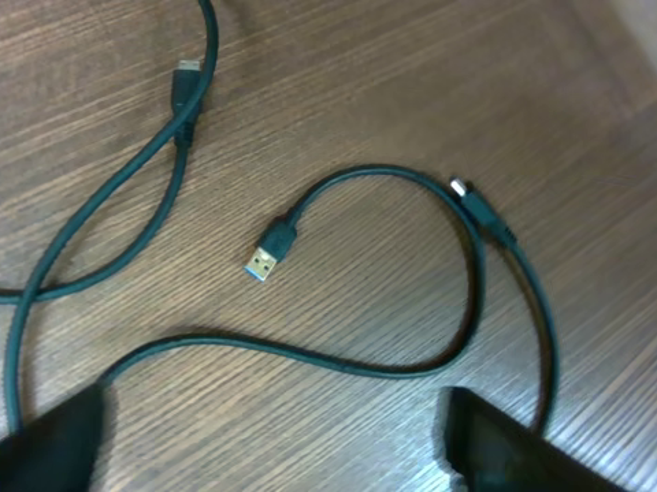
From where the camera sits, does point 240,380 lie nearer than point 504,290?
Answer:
Yes
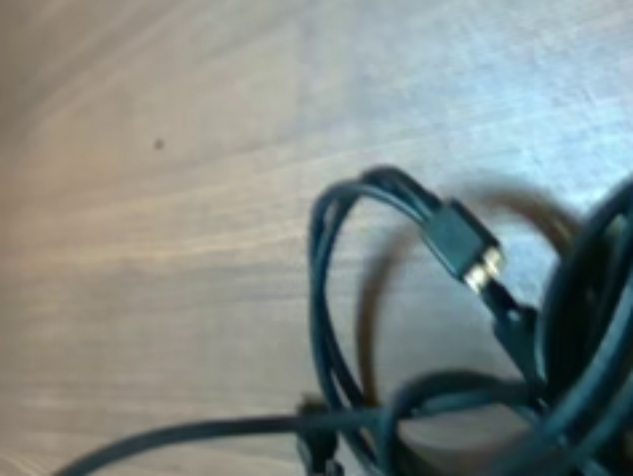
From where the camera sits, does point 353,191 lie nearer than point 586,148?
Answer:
No
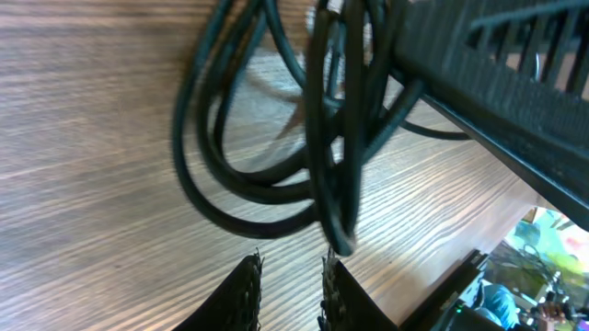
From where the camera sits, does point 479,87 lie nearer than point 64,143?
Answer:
Yes
